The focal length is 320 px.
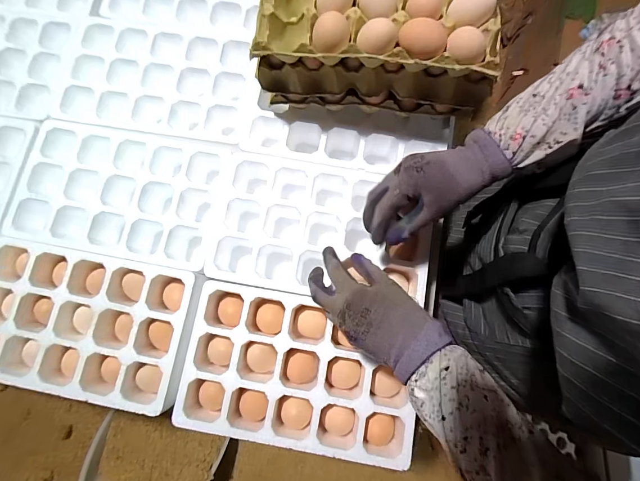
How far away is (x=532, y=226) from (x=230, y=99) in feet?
1.426

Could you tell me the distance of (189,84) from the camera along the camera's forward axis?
489mm

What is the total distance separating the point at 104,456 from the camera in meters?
0.989

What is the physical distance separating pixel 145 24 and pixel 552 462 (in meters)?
0.739

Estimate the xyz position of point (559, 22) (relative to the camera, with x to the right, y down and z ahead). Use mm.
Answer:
(915, -830, 1228)

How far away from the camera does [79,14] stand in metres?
0.518

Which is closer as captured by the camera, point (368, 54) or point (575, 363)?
point (575, 363)

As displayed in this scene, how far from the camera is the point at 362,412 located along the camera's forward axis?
39.5 centimetres

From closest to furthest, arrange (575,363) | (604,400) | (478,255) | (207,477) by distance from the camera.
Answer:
(604,400)
(575,363)
(478,255)
(207,477)

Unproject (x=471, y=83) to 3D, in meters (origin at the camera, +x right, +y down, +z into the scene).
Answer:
(0.185, -0.192, 0.395)

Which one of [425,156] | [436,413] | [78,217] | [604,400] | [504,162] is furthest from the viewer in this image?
[78,217]

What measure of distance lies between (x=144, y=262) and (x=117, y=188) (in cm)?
12.0

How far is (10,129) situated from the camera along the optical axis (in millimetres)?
486

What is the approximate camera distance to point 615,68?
10.57 inches

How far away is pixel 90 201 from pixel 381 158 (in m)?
0.442

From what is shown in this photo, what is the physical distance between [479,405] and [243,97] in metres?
0.482

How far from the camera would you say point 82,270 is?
0.445 m

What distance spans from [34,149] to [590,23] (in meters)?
1.663

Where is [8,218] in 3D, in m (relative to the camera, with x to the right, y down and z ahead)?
(-0.435, -0.031, 0.450)

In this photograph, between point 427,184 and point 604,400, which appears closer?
point 604,400

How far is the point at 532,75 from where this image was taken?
4.284 ft

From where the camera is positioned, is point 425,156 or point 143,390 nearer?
point 425,156

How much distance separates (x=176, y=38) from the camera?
1.668 ft
